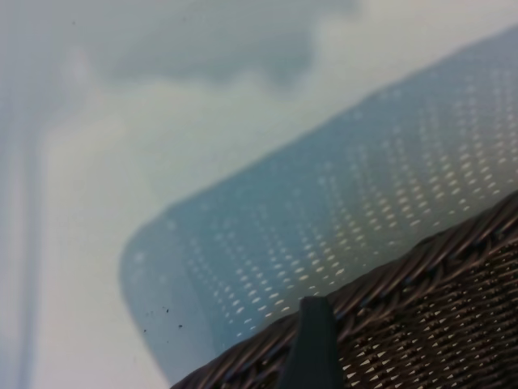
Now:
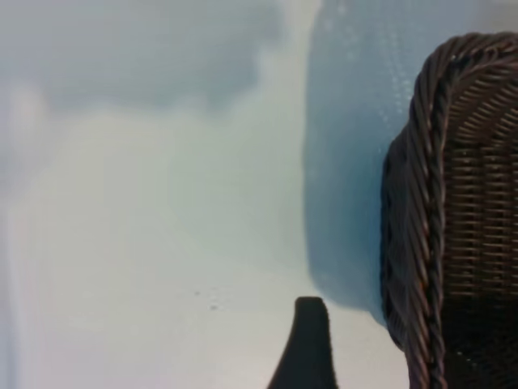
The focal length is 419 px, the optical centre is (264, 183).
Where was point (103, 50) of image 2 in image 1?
[43, 54]
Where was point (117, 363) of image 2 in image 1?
out of view
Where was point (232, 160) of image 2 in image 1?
[191, 175]
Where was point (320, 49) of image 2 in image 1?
[294, 46]
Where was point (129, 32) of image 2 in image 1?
[71, 33]
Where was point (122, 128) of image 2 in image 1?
[67, 141]
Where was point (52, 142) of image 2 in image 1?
out of view
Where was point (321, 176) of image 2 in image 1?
[293, 192]
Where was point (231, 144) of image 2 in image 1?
[190, 157]
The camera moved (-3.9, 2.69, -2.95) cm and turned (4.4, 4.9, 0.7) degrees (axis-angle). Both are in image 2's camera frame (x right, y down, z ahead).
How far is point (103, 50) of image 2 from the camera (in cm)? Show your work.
In image 1: (43, 54)
Lens distortion: small
Without the rotation = (43, 54) rotated by (-4.4, -4.9, -0.7) degrees = (-1, 86)
Disparity in x = -1 - 103 = -104 px
Pixels from centre = -1 - 264 = -265 px
Depth = (focal length * move right - pixels from centre * move ahead) / disparity = (419 * (-3.9) - (-265) * (-2.95)) / (-104) = (-1634.1 - 781.75) / (-104) = -2415.85 / (-104) = 23.2 cm
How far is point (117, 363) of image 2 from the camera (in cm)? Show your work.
In image 1: out of view, so can't triangulate
Depth ~ 23.4 cm
